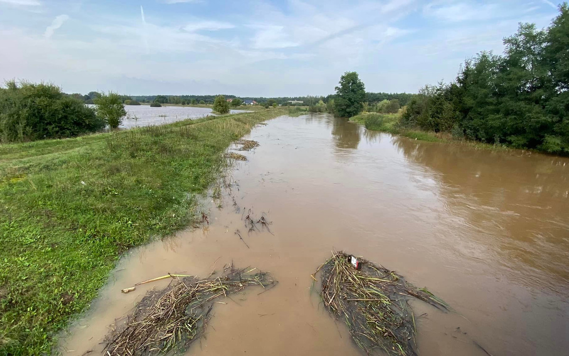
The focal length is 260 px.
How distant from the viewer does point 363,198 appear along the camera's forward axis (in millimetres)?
8141

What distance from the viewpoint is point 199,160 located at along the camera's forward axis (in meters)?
11.0

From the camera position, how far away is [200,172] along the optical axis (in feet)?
31.8

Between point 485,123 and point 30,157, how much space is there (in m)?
24.5

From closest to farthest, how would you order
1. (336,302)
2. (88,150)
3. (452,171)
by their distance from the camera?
(336,302) → (88,150) → (452,171)

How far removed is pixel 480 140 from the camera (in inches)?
731

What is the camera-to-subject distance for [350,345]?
10.7ft

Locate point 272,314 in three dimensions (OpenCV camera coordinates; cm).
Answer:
(-17, 197, 368)

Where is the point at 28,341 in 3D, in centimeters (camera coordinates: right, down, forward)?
(-292, 186, 291)

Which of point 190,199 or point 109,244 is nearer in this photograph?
point 109,244

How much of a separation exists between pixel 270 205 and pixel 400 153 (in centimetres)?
1214

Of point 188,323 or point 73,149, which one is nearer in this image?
point 188,323

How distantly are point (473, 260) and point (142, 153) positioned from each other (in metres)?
10.8

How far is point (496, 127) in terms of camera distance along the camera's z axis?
1692cm

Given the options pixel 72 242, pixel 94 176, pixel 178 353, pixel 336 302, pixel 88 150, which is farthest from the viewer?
pixel 88 150

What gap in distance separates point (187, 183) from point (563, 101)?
19.2 meters

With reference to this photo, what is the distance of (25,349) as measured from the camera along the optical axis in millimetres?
2846

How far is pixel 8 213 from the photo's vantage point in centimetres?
479

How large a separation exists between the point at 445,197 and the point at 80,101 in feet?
69.7

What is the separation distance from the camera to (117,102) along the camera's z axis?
20.5 metres

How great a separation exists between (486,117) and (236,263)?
2054cm

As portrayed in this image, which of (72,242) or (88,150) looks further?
(88,150)

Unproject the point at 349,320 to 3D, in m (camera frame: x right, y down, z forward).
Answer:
(0.91, 1.99, 3.57)
